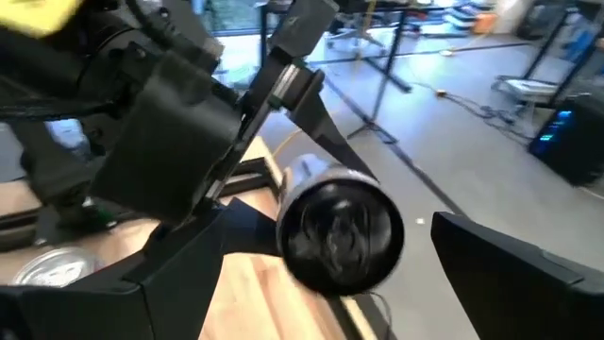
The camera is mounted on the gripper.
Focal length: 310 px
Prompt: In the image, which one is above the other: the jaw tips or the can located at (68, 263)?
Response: The jaw tips appear above the can located at (68, 263) in the image.

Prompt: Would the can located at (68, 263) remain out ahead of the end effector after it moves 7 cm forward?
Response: Yes

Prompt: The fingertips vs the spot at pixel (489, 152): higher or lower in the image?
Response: The fingertips are lower in the image.

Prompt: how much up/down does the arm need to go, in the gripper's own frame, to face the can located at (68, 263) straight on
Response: Shift 10.2 cm down to line up.

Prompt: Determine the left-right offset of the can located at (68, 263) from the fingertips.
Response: About 20.5 cm to the left.

